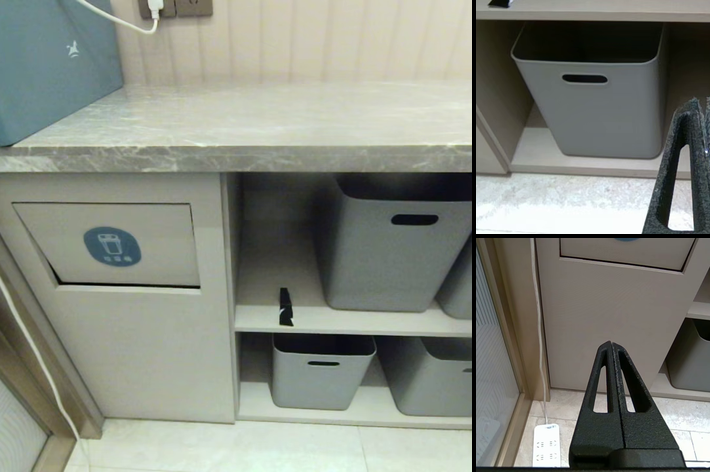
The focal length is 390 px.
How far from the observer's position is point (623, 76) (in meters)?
0.66

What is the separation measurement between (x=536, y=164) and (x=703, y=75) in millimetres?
469

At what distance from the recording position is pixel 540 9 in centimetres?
58.9

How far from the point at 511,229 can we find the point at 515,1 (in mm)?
482

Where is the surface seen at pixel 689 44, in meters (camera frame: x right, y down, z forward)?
(0.271, -0.206, 1.078)

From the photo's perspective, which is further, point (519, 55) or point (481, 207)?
point (481, 207)

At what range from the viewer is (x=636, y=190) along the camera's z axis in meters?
0.87

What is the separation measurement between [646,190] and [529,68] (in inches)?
14.61

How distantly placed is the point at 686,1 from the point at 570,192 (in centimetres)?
51.5

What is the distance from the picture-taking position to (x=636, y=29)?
91.3cm

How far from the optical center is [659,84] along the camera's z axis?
70.0 cm

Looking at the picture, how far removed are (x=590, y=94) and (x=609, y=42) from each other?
28.0 cm

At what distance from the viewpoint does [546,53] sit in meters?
0.81

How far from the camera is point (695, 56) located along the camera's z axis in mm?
1042

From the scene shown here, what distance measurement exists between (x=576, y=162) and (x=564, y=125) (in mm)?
124

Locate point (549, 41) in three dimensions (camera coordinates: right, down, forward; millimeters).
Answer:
(-84, -151, 823)

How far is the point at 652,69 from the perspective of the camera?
0.65 metres

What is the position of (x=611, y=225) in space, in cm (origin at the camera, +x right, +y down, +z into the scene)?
(4.1, 22.8, 82.4)

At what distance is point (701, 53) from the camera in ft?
3.43
